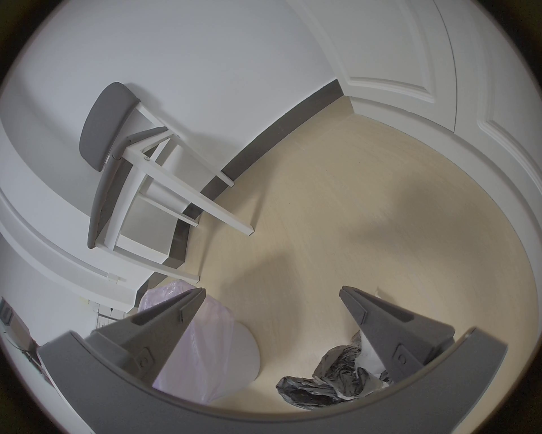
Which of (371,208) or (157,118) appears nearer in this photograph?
(371,208)

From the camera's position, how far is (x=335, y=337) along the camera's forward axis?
21.1 cm

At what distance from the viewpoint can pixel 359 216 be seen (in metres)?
0.296

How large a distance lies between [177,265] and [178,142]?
0.628 metres

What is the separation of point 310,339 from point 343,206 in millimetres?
302

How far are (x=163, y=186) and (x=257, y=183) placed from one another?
54.1 cm

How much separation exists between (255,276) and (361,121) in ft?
2.058

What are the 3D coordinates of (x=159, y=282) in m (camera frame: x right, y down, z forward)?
(-0.779, 0.454, 0.818)

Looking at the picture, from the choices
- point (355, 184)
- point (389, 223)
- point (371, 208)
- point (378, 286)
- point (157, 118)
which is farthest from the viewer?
point (157, 118)

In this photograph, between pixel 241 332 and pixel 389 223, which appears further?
pixel 241 332

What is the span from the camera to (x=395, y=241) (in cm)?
22.7

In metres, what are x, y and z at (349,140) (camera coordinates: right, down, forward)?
(0.259, -0.251, 0.411)

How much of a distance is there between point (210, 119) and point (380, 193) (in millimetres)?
679

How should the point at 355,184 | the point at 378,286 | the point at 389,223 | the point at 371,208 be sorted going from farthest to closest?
1. the point at 355,184
2. the point at 371,208
3. the point at 389,223
4. the point at 378,286

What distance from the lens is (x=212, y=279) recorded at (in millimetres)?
500

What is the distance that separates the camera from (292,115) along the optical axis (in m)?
0.608

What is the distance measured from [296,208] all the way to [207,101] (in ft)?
1.852

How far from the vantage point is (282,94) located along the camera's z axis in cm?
52.9

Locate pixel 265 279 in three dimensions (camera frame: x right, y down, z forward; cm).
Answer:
(-1.4, 16.4, 37.0)

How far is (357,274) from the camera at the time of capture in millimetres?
248

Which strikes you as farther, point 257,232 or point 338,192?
point 257,232

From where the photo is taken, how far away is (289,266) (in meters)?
0.347

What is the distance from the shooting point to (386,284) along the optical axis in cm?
20.5
